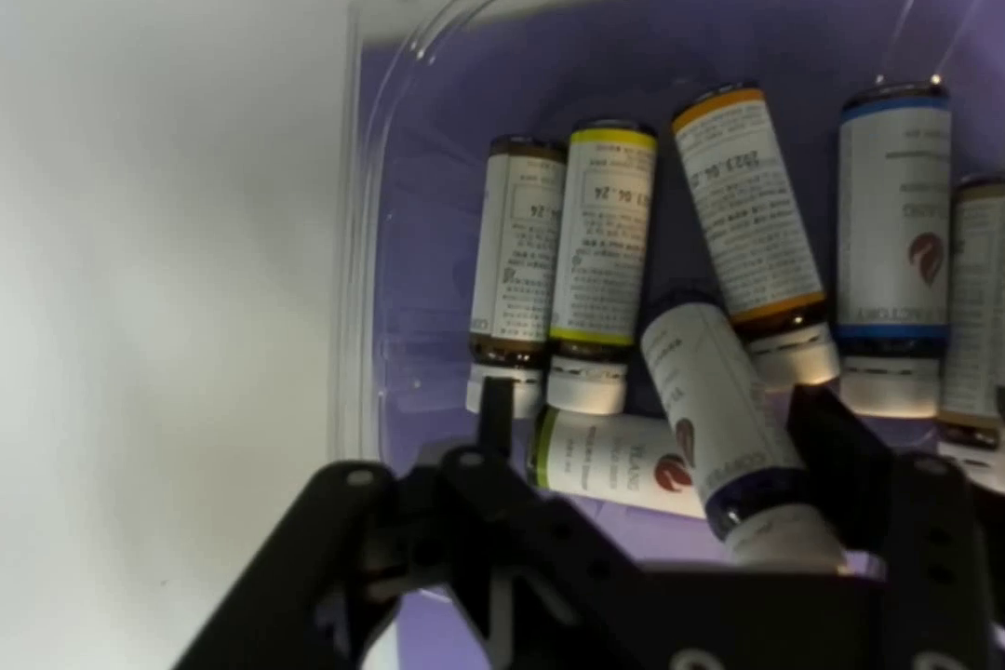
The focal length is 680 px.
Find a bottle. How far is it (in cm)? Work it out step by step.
Location: (747, 212)
Edge pixels: (710, 253), (802, 225)
Span in pixels = sqrt((802 - 710)^2 + (253 - 225)^2) = 96 px
Actual span ≈ 2.3 cm
Depth = focal length * actual span / span in pixels = 680 * 2.3 / 96 = 16.3 cm
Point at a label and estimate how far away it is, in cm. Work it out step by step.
Location: (611, 154)
Edge pixels: (592, 341), (615, 129)
Span in pixels = sqrt((615 - 592)^2 + (341 - 129)^2) = 213 px
Actual span ≈ 5.6 cm
Depth = focal length * actual span / span in pixels = 680 * 5.6 / 213 = 17.9 cm
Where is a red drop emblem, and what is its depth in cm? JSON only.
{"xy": [925, 252], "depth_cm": 15.7}
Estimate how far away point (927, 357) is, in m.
0.159
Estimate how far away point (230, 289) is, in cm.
24.5
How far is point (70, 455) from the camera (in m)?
0.268
